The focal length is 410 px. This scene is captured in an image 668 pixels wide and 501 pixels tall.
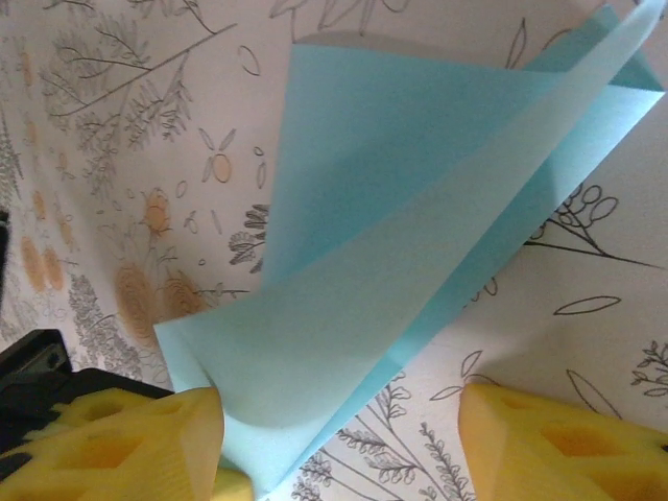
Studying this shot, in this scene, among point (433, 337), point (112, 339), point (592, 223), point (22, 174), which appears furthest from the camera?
point (22, 174)

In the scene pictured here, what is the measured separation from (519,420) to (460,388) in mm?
22

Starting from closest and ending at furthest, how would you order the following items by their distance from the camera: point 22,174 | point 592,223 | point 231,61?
point 592,223 → point 231,61 → point 22,174

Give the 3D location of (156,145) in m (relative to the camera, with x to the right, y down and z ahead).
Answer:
(-0.068, -0.039, 0.152)

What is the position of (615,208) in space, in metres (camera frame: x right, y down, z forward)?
(0.047, -0.007, 0.068)

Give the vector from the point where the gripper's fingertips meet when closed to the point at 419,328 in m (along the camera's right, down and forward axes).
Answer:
(0.018, -0.017, 0.002)

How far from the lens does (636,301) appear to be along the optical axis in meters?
0.069

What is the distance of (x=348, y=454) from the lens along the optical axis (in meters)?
0.121

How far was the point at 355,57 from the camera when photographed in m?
0.092

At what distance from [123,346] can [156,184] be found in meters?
0.100

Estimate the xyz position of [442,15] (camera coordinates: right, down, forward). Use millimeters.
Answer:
(21, -46, 79)

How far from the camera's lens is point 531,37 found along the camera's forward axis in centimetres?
7.1

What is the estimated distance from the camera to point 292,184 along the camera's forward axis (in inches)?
4.38

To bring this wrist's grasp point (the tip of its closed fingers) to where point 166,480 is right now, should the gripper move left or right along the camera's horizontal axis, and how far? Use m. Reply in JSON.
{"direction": "left", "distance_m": 0.029}

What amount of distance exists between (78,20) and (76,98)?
0.033 m

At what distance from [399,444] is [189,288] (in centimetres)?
9.6

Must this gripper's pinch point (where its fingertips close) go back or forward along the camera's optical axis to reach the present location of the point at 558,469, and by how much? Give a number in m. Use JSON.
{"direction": "back", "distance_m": 0.036}

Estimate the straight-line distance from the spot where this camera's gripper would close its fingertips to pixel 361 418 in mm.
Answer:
25

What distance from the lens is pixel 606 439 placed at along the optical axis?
0.067 meters

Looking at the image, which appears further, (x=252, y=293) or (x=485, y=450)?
(x=252, y=293)

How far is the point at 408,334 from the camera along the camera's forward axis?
0.319ft

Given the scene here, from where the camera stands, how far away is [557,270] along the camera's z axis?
2.99 inches

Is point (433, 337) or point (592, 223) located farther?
point (433, 337)

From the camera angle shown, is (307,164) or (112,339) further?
(112,339)

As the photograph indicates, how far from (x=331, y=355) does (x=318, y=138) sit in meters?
0.056

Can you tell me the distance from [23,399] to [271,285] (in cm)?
8.6

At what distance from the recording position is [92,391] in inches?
5.34
